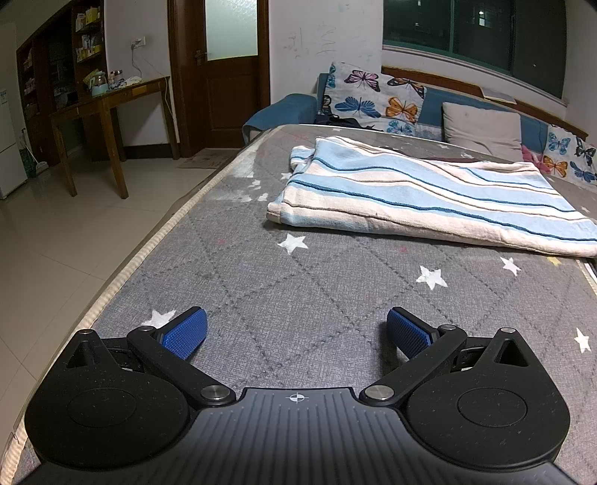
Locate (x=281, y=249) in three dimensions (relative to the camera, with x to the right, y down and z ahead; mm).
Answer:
(-12, 2, 213)

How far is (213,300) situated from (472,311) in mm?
172

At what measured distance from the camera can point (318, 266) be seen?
0.645 ft

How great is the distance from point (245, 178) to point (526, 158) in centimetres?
194.0

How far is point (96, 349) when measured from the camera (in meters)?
0.07

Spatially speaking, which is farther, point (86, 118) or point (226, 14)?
point (86, 118)

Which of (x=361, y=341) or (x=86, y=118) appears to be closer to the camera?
(x=361, y=341)

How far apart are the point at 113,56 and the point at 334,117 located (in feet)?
7.41

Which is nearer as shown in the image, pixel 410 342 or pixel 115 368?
pixel 115 368

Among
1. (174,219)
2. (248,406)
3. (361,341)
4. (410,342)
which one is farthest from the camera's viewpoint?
(174,219)

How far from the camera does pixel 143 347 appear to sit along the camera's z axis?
8.0 centimetres

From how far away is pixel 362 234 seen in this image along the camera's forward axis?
0.23m

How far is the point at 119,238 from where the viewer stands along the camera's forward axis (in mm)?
1367

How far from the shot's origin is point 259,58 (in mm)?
1692

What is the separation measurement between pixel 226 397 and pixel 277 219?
0.18 metres

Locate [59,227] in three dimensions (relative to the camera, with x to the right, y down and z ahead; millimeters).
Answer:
(-1749, -134, 1487)

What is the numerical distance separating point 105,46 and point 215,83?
1.31 m

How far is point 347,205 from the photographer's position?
0.22 metres

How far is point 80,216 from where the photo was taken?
157.9 centimetres

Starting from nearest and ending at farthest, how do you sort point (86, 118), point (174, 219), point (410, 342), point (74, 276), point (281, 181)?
point (410, 342), point (174, 219), point (281, 181), point (74, 276), point (86, 118)

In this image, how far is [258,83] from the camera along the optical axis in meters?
1.94

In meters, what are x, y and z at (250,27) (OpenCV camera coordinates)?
(-0.382, -1.767, 1.725)

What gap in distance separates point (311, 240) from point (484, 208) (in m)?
0.19
